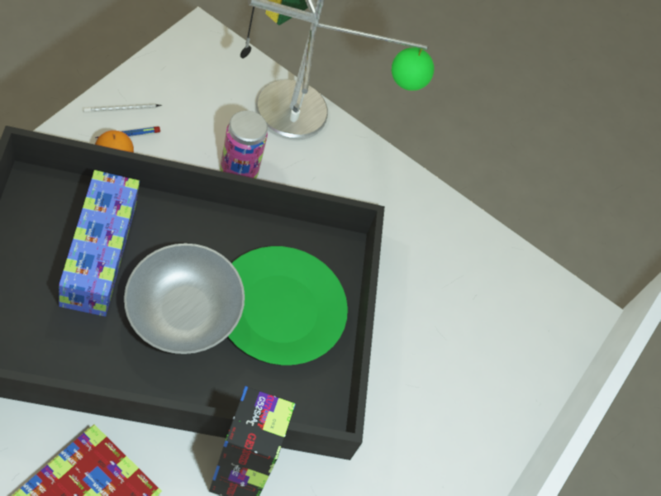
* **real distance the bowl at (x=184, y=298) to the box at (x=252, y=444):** 0.3 m.
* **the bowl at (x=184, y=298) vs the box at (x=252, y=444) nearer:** The box.
